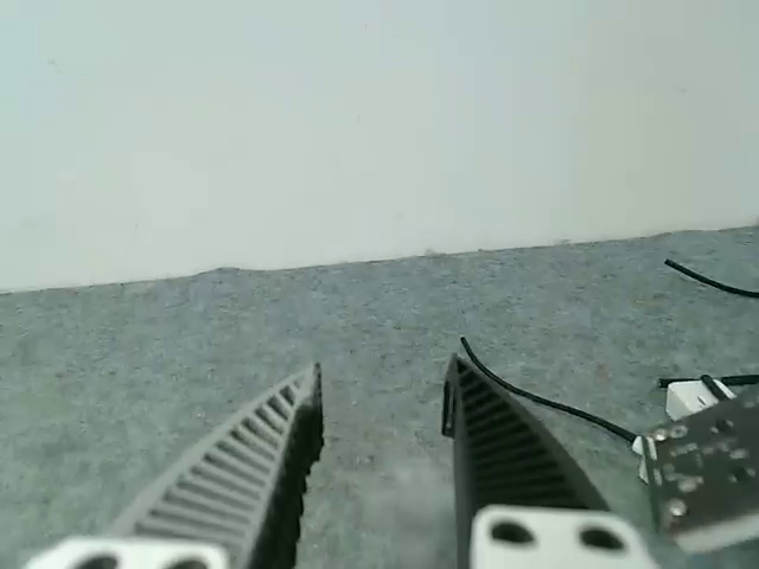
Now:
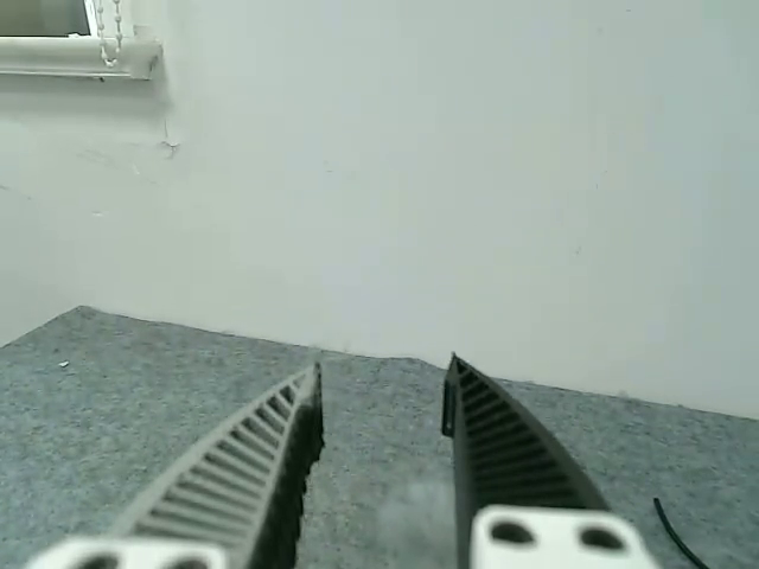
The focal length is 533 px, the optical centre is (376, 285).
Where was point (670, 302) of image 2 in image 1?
[453, 155]
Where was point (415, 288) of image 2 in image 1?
[204, 193]
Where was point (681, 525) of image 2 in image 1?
[485, 354]
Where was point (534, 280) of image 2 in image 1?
[324, 159]
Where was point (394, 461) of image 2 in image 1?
[214, 376]
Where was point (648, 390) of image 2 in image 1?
[450, 243]
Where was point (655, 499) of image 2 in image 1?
[462, 338]
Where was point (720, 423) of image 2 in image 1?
[514, 257]
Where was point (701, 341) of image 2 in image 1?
[486, 186]
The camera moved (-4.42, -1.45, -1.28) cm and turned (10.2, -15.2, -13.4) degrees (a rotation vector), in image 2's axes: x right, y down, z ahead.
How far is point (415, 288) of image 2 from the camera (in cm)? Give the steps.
Match in image 1: (204, 193)
Lens distortion: small
With the camera's turn undone = (204, 193) rotated by (-10.2, 15.2, 13.4) degrees = (365, 271)
Parallax in x = 365 - 415 = -50 px
Pixels from centre = 365 - 376 = -11 px
Depth = (focal length * move right - pixels from centre * move ahead) / parallax = (533 * (-4.42) - (-11) * (-1.28)) / (-50) = (-2355.86 - 14.08) / (-50) = -2369.94 / (-50) = 47.4 cm
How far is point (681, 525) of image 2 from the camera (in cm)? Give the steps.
Match in image 1: (485, 354)
Lens distortion: small
With the camera's turn undone = (485, 354) rotated by (-10.2, 15.2, 13.4) degrees = (618, 510)
Parallax in x = 618 - 681 = -63 px
Pixels from centre = 618 - 376 = 242 px
Depth = (focal length * move right - pixels from centre * move ahead) / parallax = (533 * (-4.42) - 242 * (-1.28)) / (-63) = (-2355.86 - (-309.76)) / (-63) = -2046.1 / (-63) = 32.5 cm
